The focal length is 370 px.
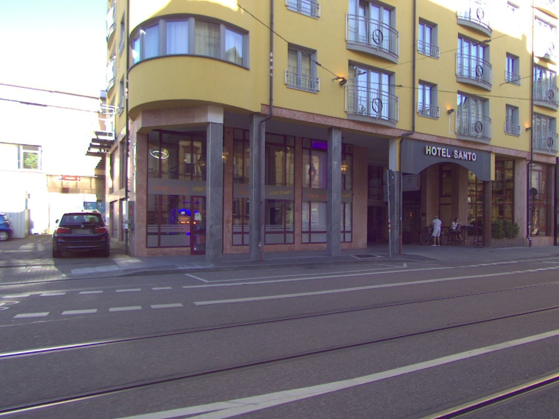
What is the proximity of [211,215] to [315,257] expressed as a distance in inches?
169

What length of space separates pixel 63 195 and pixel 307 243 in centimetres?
2069

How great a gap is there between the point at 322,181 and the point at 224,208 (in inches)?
212

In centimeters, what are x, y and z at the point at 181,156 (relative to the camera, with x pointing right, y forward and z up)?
(-582, 2153, 298)

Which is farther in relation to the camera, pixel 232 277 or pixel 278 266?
pixel 278 266

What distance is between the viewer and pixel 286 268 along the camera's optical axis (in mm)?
11535

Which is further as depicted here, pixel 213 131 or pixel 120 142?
pixel 120 142

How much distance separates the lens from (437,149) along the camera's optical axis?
17.9 metres

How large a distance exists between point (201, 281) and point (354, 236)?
11.5 m

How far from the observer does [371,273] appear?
10366mm

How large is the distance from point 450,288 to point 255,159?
7.35 meters

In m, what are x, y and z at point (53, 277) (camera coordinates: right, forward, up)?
(-5.89, 9.29, -1.70)

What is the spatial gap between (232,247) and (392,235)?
7068mm

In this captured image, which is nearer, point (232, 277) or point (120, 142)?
point (232, 277)

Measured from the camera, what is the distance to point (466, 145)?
19.3 m

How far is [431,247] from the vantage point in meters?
18.0

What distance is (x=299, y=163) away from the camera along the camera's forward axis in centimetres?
1720

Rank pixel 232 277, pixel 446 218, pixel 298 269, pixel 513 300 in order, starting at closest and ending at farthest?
pixel 513 300 < pixel 232 277 < pixel 298 269 < pixel 446 218

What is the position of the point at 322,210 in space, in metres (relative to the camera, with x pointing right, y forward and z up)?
(2.05, 17.99, -0.08)

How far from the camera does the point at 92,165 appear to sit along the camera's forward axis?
28.4 metres

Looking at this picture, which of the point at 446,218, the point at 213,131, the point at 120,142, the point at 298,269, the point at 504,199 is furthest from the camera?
the point at 504,199

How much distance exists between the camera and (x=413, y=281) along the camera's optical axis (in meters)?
9.03

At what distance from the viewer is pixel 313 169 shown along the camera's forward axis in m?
17.8
